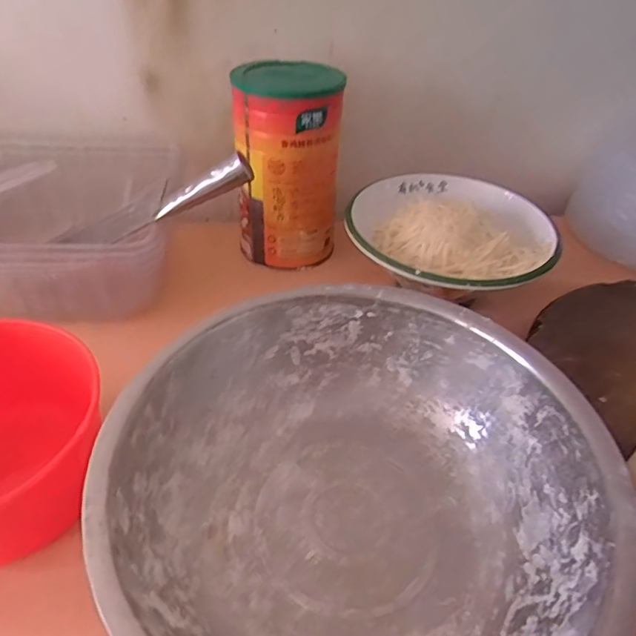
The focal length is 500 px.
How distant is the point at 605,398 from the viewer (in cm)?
46.2

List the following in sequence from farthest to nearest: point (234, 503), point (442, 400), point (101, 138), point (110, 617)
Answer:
point (101, 138)
point (442, 400)
point (234, 503)
point (110, 617)

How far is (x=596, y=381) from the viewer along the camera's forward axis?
0.47 metres

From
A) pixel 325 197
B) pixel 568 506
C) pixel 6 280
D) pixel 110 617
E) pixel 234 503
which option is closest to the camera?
pixel 110 617

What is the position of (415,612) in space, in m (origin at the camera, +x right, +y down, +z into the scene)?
(0.069, 0.210, 0.360)

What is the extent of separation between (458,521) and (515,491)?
0.05 m

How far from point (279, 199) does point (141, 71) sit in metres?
0.25

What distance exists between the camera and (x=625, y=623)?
267 mm

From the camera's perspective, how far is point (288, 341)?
1.555ft

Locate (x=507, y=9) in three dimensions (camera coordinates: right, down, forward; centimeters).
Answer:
(15.0, -24.5, 40.1)

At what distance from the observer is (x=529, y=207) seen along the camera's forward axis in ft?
1.94

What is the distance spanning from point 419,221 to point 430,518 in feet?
1.05

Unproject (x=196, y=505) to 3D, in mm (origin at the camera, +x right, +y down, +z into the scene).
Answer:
(-97, 148, 400)

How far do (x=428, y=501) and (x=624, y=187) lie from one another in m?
0.53

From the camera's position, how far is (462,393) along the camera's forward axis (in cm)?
45.6

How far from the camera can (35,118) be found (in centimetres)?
66.4

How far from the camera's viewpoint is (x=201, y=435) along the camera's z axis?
0.43 metres

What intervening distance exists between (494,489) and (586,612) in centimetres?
13.7

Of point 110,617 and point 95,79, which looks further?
point 95,79

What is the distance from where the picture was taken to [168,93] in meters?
0.65

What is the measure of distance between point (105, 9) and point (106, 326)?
0.37 metres

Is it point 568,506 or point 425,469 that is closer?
point 568,506

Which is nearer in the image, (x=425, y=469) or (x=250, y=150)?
(x=425, y=469)
